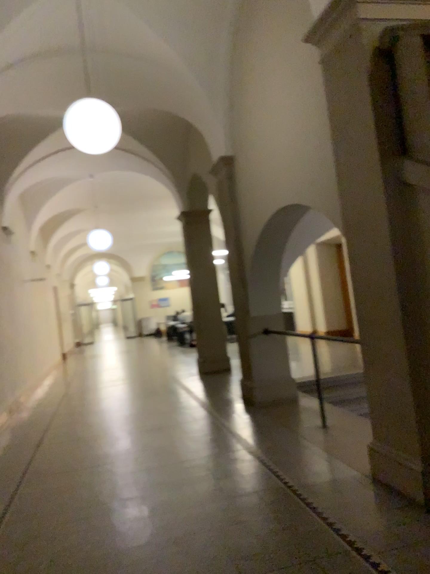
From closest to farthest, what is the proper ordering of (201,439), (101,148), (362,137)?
(362,137), (101,148), (201,439)

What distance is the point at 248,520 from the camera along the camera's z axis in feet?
10.1

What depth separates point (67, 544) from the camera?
9.98 feet

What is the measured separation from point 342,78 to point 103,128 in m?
2.21

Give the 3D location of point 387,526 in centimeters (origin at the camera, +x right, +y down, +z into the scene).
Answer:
(100, 141, 276)

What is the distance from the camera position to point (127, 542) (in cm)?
297

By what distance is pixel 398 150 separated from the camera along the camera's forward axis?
3002 millimetres

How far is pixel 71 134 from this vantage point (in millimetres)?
4387

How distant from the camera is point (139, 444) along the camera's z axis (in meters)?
4.97

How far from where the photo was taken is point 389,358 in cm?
318

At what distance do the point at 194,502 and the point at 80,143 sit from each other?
3.20 meters

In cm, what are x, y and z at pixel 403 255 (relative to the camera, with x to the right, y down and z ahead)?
(116, -15, 295)

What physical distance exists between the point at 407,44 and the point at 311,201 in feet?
5.43

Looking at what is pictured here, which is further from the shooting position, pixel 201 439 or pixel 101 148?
pixel 201 439

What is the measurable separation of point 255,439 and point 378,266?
2372 mm

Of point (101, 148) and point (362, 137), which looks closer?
point (362, 137)

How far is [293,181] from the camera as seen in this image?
15.4 ft

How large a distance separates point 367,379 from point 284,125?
263 centimetres

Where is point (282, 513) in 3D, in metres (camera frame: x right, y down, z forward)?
(0.44, 1.50, 3.10)

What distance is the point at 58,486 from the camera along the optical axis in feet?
13.3

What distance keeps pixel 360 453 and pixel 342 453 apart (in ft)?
0.48

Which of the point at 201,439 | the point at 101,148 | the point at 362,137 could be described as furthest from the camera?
the point at 201,439
